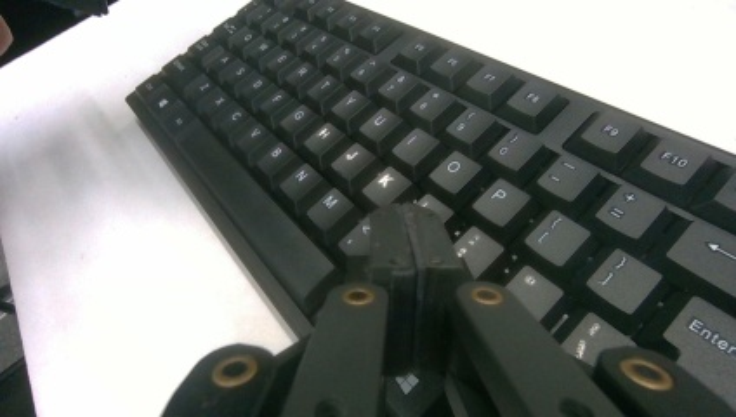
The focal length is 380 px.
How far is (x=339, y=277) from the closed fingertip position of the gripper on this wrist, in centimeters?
2.6

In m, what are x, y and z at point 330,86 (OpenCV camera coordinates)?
(-0.016, -0.054, 0.168)

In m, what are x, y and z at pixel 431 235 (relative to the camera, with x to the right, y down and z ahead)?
(0.014, 0.006, 0.085)

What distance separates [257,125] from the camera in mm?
169

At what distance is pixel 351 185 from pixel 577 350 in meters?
0.085

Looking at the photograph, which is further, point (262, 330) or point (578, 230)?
point (262, 330)

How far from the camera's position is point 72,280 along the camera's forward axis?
0.174 metres

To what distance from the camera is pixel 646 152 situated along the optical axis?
113 mm

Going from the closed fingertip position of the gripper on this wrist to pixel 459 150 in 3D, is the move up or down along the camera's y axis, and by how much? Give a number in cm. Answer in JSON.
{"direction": "up", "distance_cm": 2.7}

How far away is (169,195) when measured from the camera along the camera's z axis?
0.188 m

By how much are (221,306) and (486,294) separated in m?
0.113

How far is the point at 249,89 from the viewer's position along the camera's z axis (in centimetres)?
18.4

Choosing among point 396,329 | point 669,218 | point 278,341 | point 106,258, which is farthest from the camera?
point 106,258

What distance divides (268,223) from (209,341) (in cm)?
5.0

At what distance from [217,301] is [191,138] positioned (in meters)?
0.081

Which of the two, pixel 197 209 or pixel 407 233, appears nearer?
pixel 407 233

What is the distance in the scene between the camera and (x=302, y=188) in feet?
0.463

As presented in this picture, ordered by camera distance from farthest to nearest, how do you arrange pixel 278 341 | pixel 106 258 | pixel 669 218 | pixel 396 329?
pixel 106 258
pixel 278 341
pixel 669 218
pixel 396 329

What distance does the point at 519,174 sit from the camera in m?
0.121

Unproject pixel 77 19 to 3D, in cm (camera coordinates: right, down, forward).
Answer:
(-26.5, -17.2, 34.3)

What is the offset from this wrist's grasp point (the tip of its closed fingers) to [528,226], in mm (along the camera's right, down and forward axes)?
(40, -1, 1)

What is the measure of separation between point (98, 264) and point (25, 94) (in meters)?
0.207

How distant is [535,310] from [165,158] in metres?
0.194

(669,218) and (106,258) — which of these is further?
(106,258)

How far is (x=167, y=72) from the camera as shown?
0.217 metres

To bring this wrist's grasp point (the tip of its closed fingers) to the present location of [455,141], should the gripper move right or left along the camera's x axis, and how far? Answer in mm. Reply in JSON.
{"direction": "right", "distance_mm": 23}

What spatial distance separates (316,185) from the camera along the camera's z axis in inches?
5.53
